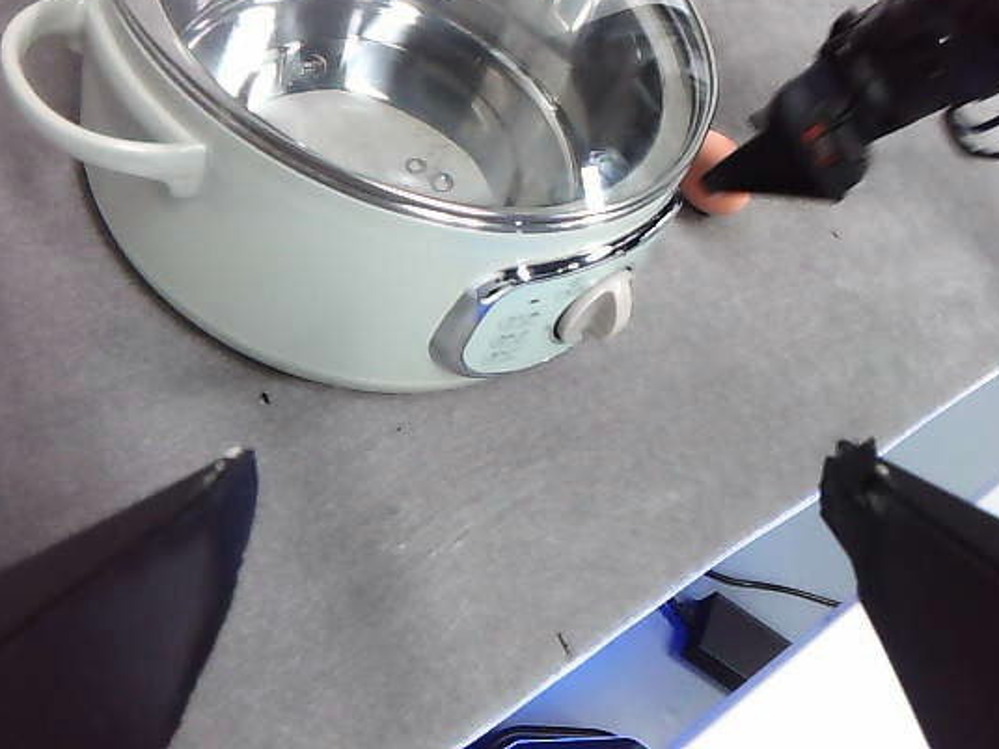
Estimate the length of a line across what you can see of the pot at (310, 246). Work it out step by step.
Physical span ≈ 24.2 cm
Opposite edges: (28, 123), (714, 123)
Apparent span = 714 - 28 = 686 px
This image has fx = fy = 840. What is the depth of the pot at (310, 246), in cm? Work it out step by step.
Distance from the camera = focal length * physical span / apparent span = 840 * 24.2 / 686 = 29.6 cm
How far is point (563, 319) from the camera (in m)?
0.33
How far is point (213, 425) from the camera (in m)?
0.34
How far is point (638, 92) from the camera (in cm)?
38.3
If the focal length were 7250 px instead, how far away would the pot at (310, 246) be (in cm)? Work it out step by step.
Distance from the camera = focal length * physical span / apparent span = 7250 * 24.2 / 686 = 255.8 cm
